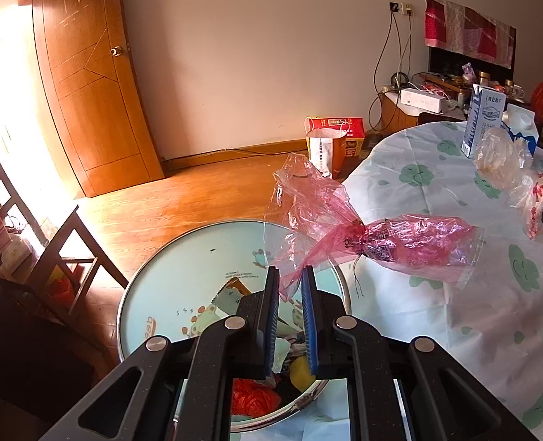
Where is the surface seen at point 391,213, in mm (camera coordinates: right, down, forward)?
(126, -7, 247)

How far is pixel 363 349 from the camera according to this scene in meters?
0.062

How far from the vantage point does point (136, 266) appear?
3.610 feet

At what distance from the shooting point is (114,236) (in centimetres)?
129.0

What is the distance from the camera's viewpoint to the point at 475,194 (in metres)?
0.254

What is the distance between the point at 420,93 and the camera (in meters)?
1.079

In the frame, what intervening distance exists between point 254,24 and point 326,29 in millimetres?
439

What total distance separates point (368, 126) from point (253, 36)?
993mm

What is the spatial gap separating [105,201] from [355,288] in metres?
1.918

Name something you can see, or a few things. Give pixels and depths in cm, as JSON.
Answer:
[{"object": "bin", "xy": [190, 271], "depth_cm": 30.1}, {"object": "bench", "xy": [434, 171], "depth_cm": 29.8}, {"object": "pink bag", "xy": [355, 235], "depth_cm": 12.8}]

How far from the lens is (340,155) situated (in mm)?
1355

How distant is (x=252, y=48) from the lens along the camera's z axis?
1.282 m

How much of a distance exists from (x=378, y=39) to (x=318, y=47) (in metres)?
0.406

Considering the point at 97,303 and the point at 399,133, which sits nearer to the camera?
the point at 399,133

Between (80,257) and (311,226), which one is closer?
(311,226)

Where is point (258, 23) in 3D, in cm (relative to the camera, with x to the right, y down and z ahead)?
(-9.9, -115.8, 117.9)

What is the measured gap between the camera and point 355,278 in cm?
25.4

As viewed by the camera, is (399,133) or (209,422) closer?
(209,422)
